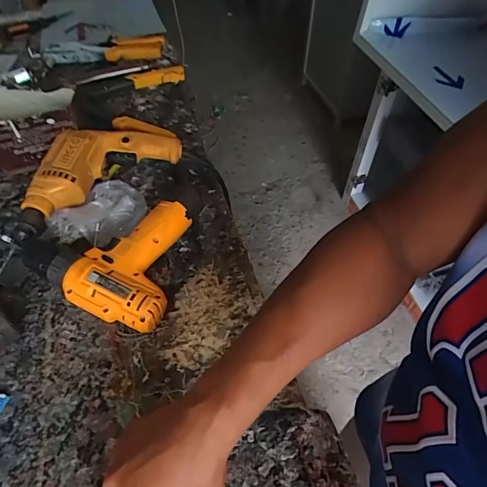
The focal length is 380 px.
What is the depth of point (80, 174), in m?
0.520
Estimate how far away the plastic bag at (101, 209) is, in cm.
51.6
